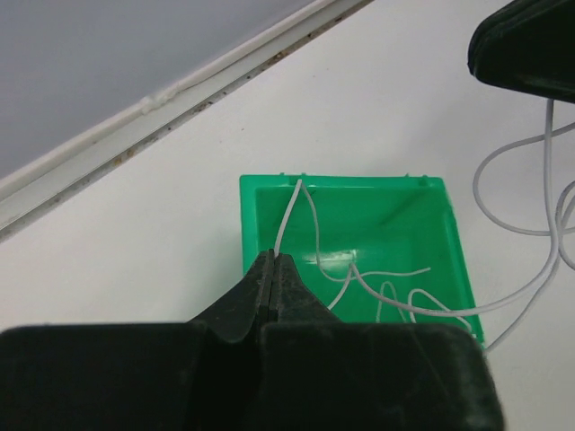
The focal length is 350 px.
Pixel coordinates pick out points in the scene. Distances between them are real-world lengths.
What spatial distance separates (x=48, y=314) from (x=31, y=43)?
17.7 centimetres

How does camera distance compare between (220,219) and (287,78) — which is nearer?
(220,219)

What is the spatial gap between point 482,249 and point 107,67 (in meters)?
0.35

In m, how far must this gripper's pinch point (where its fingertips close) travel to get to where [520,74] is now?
0.10

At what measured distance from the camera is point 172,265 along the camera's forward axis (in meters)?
0.27

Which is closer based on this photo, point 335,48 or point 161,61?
point 161,61

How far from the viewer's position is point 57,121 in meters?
0.27

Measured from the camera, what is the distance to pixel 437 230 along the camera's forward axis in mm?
276

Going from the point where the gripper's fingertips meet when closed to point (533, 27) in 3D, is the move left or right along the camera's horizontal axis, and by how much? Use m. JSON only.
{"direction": "right", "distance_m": 0.066}

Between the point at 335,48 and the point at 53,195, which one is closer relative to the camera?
the point at 53,195

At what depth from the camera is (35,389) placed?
3.0 centimetres

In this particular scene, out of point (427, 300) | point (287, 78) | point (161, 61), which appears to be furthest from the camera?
point (287, 78)

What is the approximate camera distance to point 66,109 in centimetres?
26.8

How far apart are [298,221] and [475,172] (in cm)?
19.9

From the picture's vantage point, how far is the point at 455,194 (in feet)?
1.10

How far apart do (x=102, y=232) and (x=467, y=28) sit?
45.5cm

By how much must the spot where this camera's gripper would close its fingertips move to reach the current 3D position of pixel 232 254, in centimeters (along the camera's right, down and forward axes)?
(-4.0, 1.1, 12.8)

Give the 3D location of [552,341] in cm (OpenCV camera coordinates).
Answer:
(22.8, 10.5, 30.1)

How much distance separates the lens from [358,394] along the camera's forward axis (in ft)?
0.10

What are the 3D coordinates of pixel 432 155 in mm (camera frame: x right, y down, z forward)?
(140, -64, 345)

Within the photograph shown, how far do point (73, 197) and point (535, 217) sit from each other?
417 mm

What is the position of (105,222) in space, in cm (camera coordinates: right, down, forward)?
(-14.2, 0.1, 26.9)

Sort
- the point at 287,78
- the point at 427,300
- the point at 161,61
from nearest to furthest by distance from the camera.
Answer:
the point at 427,300
the point at 161,61
the point at 287,78

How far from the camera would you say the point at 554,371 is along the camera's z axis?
29.3cm

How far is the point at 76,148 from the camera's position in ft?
0.95

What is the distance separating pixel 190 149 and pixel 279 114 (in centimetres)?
8.9

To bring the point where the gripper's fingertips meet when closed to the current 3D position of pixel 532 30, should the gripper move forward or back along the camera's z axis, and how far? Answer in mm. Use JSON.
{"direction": "back", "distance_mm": 63}
